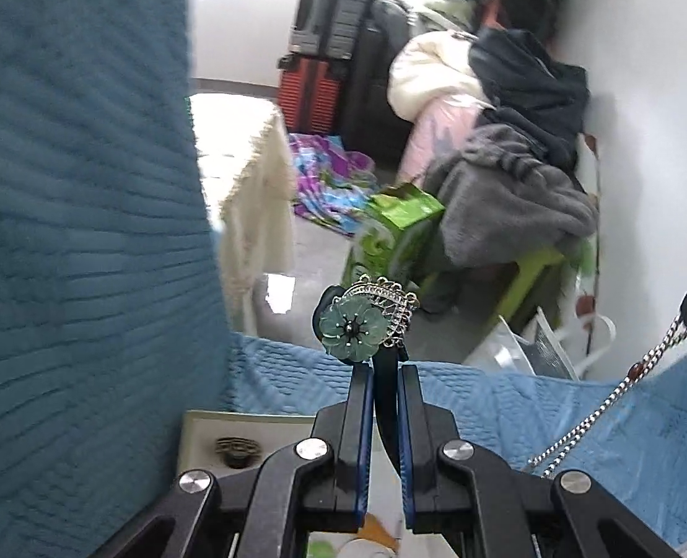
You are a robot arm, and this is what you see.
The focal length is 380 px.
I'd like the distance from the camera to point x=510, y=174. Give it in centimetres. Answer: about 73.3 cm
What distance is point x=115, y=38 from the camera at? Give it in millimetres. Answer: about 147 mm
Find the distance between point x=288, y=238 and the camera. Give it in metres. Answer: about 0.912 m
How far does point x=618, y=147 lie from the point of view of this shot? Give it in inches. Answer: about 31.2 in
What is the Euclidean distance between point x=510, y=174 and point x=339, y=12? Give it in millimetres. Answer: about 981 mm
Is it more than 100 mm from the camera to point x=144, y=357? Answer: yes
